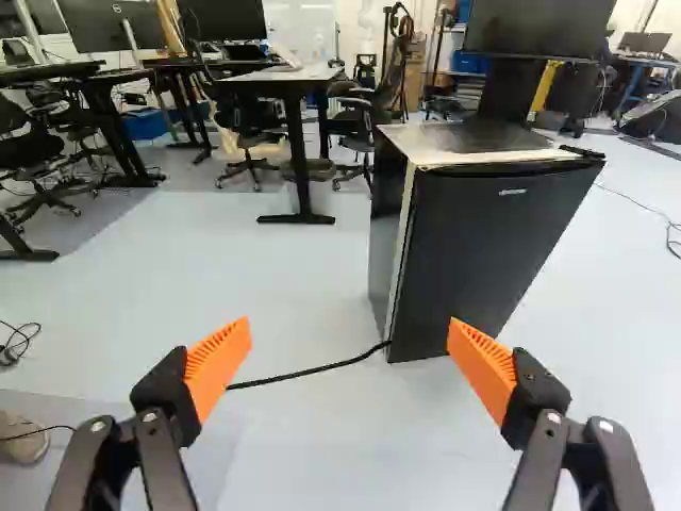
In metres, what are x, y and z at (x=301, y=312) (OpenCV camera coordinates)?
(-0.236, 0.224, 1.223)

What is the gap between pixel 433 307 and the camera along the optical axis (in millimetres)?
832

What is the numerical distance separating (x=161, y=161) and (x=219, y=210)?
1.72 meters

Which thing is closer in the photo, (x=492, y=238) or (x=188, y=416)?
(x=188, y=416)

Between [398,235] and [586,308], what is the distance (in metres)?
1.18

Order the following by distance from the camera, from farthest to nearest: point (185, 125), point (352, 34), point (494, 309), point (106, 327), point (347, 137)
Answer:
point (352, 34) → point (185, 125) → point (347, 137) → point (106, 327) → point (494, 309)

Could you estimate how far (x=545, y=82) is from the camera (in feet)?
12.03

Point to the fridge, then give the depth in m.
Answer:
(388,235), 0.820 m

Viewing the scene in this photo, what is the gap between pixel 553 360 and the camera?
1.02m

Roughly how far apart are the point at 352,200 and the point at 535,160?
162.2 cm

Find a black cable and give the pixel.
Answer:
(310, 371)

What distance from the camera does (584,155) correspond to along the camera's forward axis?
23.80 inches

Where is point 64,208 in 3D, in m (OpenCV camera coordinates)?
(-2.331, -0.470, 2.002)

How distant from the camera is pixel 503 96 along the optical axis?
11.571 feet

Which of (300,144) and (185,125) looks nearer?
(300,144)

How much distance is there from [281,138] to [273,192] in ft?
2.83

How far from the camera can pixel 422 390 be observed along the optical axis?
94.2 centimetres

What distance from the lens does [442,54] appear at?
167.16 inches

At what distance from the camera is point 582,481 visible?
0.320 feet
